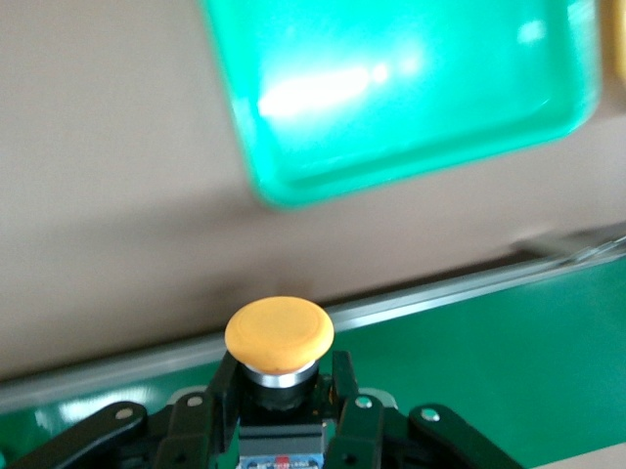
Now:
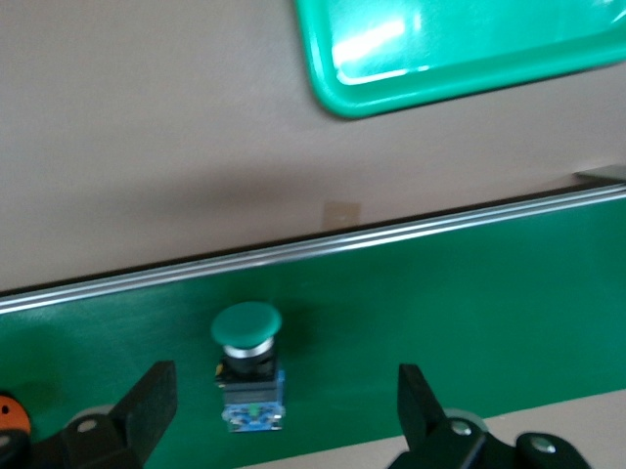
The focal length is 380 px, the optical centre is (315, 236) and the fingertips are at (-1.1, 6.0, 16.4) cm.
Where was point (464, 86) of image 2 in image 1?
[399, 170]
